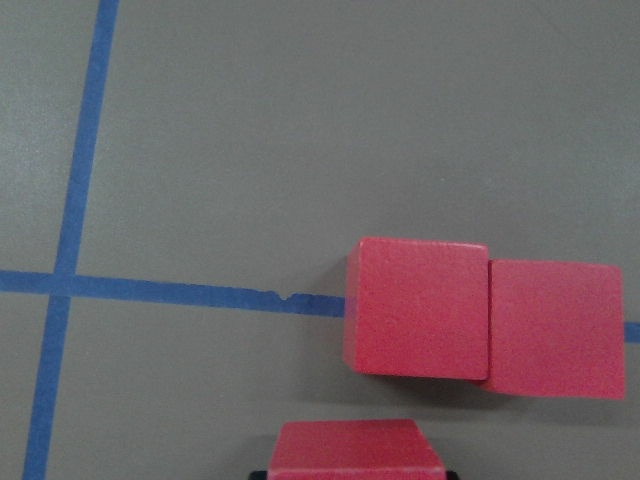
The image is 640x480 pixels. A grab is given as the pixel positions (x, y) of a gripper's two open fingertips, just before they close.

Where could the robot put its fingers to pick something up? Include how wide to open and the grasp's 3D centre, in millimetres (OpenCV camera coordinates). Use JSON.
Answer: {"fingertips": [[463, 409], [466, 229]], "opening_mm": 76, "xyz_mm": [62, 32, 198]}

